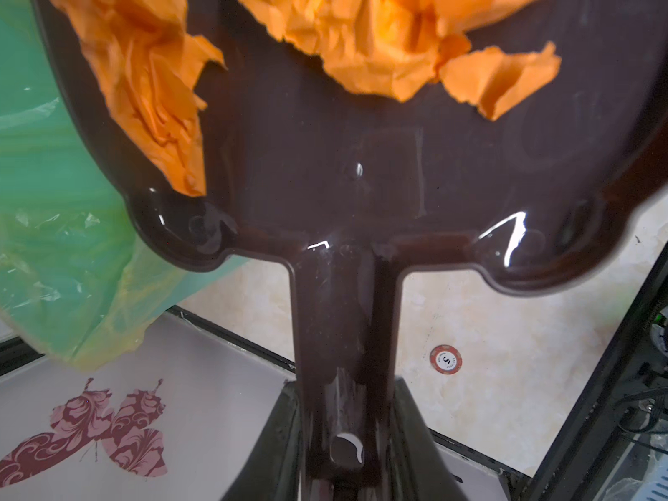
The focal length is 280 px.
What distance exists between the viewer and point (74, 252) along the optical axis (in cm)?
23.3

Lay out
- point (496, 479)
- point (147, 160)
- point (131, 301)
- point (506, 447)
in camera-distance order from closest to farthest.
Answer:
point (147, 160) < point (131, 301) < point (506, 447) < point (496, 479)

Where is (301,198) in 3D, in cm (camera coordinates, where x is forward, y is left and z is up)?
(7.8, 0.9, 1.4)

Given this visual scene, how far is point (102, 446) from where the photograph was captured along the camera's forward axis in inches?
14.07

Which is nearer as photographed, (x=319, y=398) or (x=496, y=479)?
(x=319, y=398)

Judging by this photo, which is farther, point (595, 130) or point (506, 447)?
point (506, 447)

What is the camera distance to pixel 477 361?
370 mm

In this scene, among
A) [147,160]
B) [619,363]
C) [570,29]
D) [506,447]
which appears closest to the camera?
[570,29]

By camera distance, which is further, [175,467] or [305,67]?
[175,467]

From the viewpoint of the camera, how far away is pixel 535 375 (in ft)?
1.155

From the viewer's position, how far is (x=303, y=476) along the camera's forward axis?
2.69 inches

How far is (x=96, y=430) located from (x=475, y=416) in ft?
1.637

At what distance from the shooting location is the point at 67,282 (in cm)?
21.9

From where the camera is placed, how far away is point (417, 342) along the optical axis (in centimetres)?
39.0

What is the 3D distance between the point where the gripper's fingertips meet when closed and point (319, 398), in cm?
2.3

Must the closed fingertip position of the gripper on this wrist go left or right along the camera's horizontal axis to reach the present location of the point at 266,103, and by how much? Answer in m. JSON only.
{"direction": "left", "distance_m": 0.019}

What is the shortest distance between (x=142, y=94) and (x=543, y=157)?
0.106 metres

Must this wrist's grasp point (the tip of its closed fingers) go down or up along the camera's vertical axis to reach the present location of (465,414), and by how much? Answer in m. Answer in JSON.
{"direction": "down", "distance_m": 0.164}

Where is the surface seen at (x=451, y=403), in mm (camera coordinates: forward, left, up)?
(394, -164, -199)

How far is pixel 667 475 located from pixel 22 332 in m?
0.650

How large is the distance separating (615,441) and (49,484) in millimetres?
644

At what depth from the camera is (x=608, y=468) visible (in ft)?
1.133

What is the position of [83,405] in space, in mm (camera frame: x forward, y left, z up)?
(393, 340, -196)

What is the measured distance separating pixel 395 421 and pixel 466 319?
0.338m

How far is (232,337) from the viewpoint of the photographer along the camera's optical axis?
510 millimetres

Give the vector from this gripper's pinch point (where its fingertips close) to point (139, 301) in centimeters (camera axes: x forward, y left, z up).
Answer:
(6.9, 11.4, 2.0)
